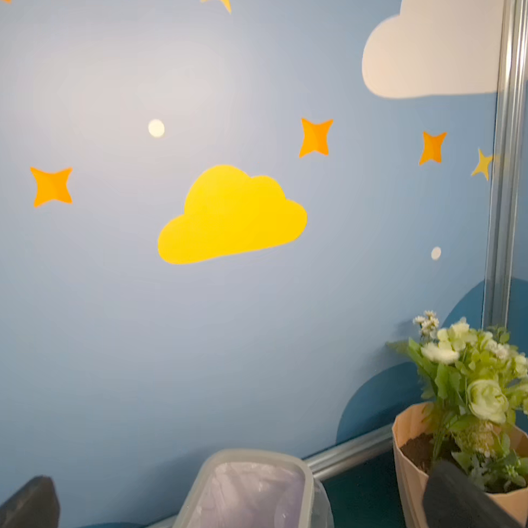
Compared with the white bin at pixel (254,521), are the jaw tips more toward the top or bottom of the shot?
top
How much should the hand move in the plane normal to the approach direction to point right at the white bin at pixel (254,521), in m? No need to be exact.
0.03 m to the right, 0.38 m down
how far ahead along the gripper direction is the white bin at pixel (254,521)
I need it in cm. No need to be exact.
22 cm
